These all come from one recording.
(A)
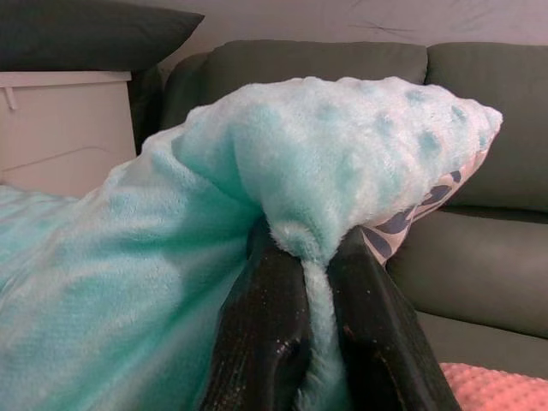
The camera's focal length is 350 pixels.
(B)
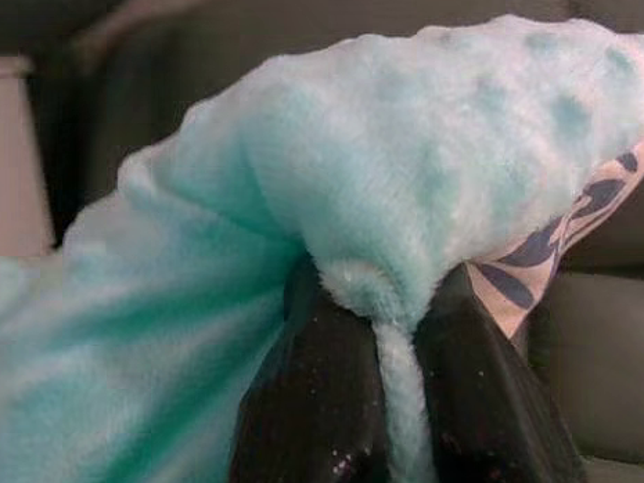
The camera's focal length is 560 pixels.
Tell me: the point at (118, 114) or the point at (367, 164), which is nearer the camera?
point at (367, 164)
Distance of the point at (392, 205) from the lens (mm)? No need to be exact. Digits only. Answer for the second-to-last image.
88
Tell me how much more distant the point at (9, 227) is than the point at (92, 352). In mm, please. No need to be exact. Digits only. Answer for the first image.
114
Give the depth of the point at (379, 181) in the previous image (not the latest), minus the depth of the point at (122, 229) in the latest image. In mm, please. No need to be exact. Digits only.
-26
